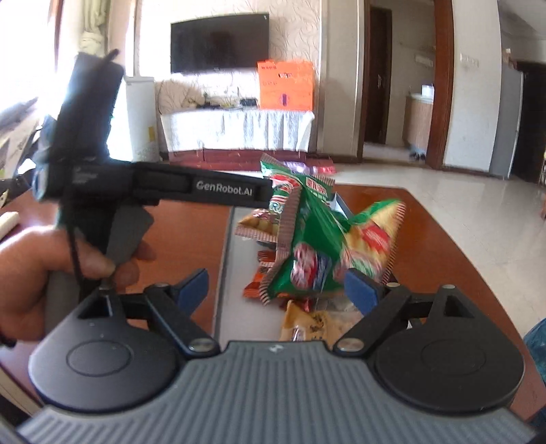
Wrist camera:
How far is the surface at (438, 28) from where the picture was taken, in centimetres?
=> 181.8
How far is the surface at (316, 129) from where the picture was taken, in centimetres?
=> 224.5
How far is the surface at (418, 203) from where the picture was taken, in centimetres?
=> 49.6
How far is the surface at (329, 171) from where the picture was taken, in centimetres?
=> 203.0
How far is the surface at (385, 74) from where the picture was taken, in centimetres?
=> 305.7
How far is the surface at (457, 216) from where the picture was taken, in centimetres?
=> 144.7
